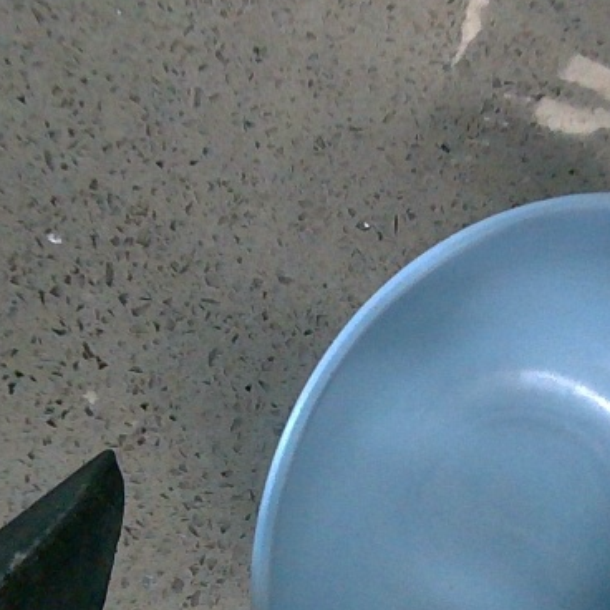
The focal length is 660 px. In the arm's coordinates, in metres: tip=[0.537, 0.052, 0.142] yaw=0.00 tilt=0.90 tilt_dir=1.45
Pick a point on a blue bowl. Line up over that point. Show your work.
Blue bowl: pixel (469, 557)
Spot straight below the gripper: (337, 507)
Error right in the picture ≈ 0.034 m
Error up in the picture ≈ -0.009 m
Picture right, in the arm's axes = (cos(yaw), sin(yaw)) = (cos(0.00), sin(0.00)) = (1.000, 0.000)
Picture up, in the arm's axes = (-sin(yaw), cos(yaw)) = (0.000, 1.000)
Move = error right × picture right + error up × picture up = 0.034 × (1.000, 0.000) + (-0.009) × (0.000, 1.000) = (0.034, -0.009) m
New position = tip + move = (0.537, 0.052) + (0.034, -0.009) = (0.571, 0.043) m
Distance to move = √(0.034² + (-0.009)²) = 0.035 m
Lined up before the move (within 0.02 m)? 0.035 ≥ 0.02, so no
